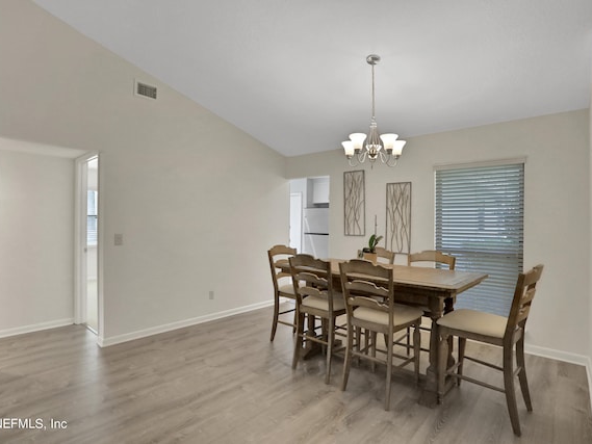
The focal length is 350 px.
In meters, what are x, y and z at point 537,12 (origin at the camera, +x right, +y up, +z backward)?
(1.59, 1.38, -2.35)

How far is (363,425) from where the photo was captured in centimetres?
227

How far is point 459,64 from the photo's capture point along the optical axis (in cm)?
298

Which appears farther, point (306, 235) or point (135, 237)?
point (306, 235)

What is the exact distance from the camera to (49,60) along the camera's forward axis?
3192mm

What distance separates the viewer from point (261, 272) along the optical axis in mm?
5380

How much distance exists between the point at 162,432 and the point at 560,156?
13.4 feet

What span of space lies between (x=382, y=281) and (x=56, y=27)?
12.3 ft

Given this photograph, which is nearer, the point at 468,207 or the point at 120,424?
the point at 120,424

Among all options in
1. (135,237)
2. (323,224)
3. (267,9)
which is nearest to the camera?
(267,9)

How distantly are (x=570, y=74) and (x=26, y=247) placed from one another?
225 inches

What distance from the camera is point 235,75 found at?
368cm

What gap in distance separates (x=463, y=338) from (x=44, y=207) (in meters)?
4.67

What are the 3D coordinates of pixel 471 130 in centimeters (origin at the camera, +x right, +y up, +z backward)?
(195, 102, -392)

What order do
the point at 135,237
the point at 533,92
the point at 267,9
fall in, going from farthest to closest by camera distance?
the point at 135,237, the point at 533,92, the point at 267,9

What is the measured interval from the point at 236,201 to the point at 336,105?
77.3 inches

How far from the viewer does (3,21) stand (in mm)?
2912

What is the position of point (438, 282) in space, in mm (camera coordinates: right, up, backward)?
(1024, -435, -2535)

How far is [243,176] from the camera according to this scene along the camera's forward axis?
508cm

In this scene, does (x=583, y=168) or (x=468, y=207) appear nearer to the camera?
(x=583, y=168)

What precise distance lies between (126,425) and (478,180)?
3.97m

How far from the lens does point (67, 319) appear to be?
14.1 feet

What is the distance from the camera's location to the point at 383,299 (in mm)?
2949
